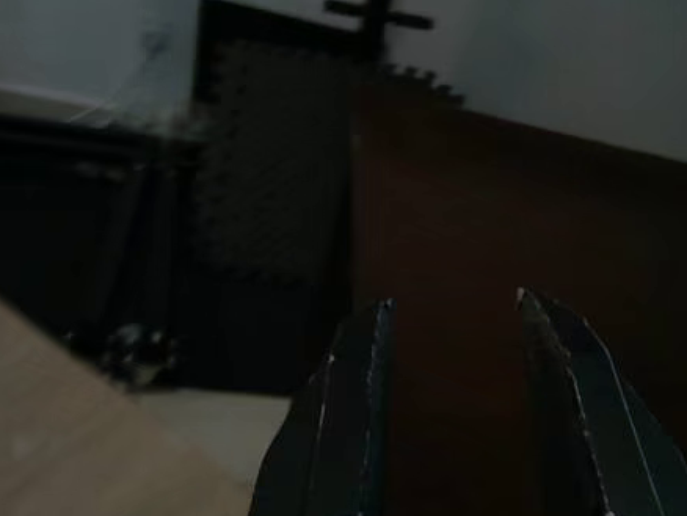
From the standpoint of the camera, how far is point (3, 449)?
0.276 meters

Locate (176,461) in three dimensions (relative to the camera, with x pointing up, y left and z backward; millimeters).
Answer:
(-86, 69, -284)

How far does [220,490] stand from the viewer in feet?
0.906

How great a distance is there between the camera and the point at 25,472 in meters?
0.268

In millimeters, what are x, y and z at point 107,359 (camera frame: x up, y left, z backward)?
(-168, 384, -1119)

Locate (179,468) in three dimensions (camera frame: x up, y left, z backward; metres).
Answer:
(-0.088, 0.067, -0.282)

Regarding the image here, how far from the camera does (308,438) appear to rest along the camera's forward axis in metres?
0.076

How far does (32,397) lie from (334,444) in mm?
264

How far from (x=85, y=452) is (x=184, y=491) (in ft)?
0.147

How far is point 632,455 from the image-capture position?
0.231 ft

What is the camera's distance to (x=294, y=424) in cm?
7.9

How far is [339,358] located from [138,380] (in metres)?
1.125

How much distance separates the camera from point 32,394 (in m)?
0.301

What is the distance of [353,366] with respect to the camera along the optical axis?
8.7 cm

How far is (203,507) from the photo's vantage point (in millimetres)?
268

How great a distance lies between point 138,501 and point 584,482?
0.763ft

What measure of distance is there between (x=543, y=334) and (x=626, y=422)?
0.021 m
